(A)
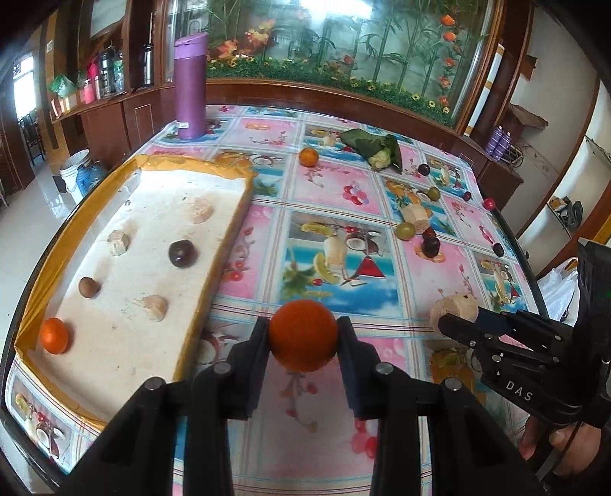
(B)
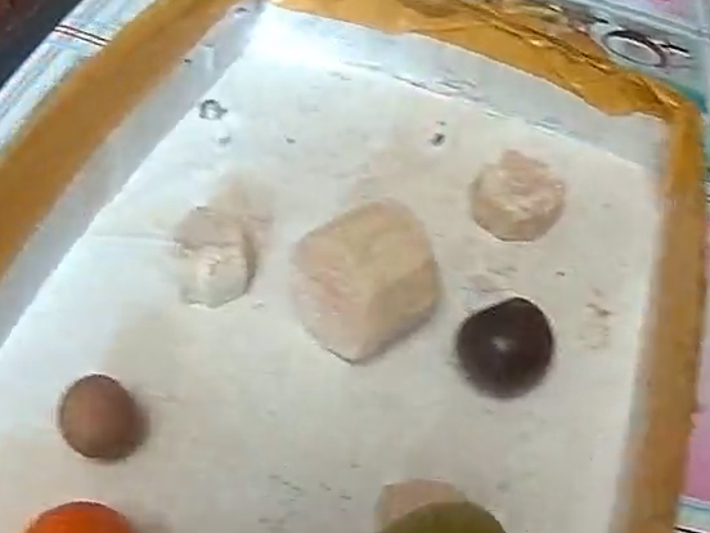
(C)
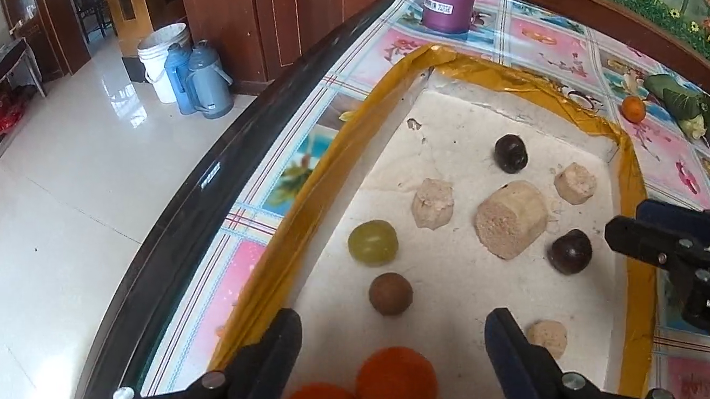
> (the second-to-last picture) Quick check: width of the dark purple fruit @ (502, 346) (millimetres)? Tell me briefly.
The dark purple fruit @ (502, 346) is approximately 28 mm in width.
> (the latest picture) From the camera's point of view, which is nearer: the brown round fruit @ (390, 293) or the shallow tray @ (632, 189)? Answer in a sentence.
Of the brown round fruit @ (390, 293) and the shallow tray @ (632, 189), the lower depth value goes to the brown round fruit.
